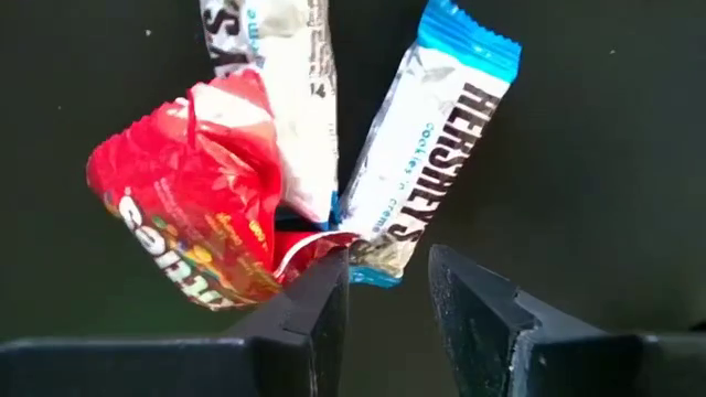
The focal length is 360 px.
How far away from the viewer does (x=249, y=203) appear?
0.082m

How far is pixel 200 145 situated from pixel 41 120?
0.196 feet

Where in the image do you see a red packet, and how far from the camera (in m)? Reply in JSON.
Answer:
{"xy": [188, 204], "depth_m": 0.081}

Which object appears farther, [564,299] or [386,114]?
[564,299]

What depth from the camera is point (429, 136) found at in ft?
0.302

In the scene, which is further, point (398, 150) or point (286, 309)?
point (398, 150)

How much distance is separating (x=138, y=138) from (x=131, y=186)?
11 mm

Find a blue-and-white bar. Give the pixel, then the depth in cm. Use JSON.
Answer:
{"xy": [425, 154], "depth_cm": 9.4}

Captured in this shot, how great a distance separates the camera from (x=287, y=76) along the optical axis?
3.28 inches

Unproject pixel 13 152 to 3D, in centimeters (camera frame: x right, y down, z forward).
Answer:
(-10.1, -1.3, 10.3)

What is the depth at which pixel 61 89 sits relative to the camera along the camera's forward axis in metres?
0.097

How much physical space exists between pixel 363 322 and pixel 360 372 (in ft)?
0.099

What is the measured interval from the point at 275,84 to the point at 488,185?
7.5cm

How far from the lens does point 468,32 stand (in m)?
0.086

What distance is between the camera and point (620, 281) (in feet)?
0.466

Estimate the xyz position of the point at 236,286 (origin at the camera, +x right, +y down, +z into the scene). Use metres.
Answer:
(-0.032, 0.023, 0.092)

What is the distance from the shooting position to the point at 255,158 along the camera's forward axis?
0.082 m

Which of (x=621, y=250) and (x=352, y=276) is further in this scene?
(x=621, y=250)

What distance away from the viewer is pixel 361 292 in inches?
5.24
